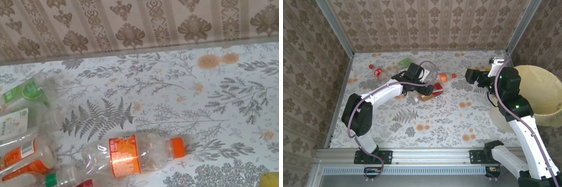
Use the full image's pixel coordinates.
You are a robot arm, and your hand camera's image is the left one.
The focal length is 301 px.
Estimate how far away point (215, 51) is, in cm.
59.5
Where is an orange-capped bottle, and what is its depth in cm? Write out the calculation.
Pixel: (126, 155)
Endpoints: (85, 163), (185, 145)
Apparent size = √((185 − 85)² + (163 − 145)²) = 102 px
Physical size ≈ 15.3 cm
Depth = focal length × physical size / apparent size = 301 × 15.3 / 102 = 45.1 cm
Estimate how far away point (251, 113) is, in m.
0.479
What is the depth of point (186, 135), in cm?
48.9
